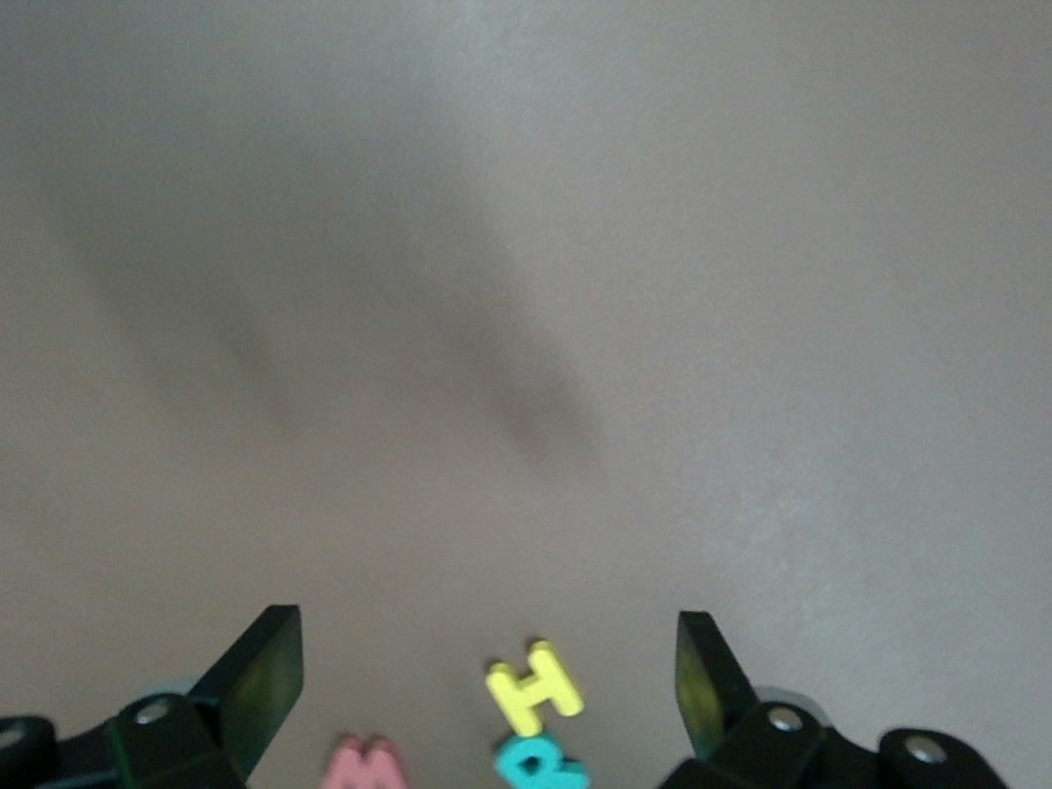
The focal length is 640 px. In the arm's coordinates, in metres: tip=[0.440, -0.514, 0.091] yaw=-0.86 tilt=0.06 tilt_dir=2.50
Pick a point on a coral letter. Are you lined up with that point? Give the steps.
Coral letter: at (364, 766)
Spot straight below the gripper: (519, 528)
Offset right in the image ~ -0.070 m
Offset up in the image ~ -0.105 m
Image right, in the arm's axes = (cos(yaw), sin(yaw)) = (cos(-0.86), sin(-0.86)) = (0.652, -0.758)
Image up, in the arm's axes = (-sin(yaw), cos(yaw)) = (0.758, 0.652)
Move = offset right * image right + offset up * image up = -0.070 * (0.652, -0.758) + (-0.105) * (0.758, 0.652) = (-0.125, -0.015) m
Goal = tip + move = (0.440, -0.514) + (-0.125, -0.015) = (0.315, -0.529) m
Length of the move = sqrt((-0.125)**2 + (-0.015)**2) = 0.126 m
Lined up (within 0.02 m)? 0.126 >= 0.02, so no
